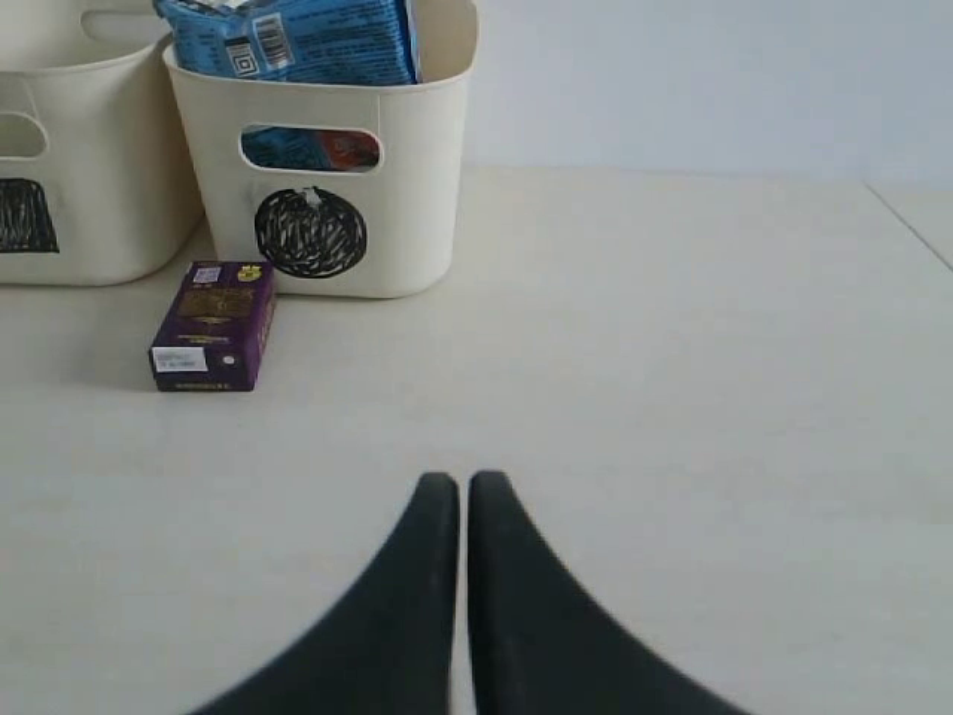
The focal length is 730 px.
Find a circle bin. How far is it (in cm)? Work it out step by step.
Pixel: (384, 246)
Opposite edges: (201, 188), (462, 138)
Size in pixels = sqrt((462 - 201)^2 + (188 - 138)^2) = 266 px
True size ≈ 15.6 cm
Distance from the camera = focal length * true size / size in pixels = 730 * 15.6 / 266 = 42.8 cm
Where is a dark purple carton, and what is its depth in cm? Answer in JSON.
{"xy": [206, 349], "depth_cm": 38.2}
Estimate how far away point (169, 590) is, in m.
0.299
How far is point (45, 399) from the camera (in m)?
0.388
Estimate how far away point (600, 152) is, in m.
0.651
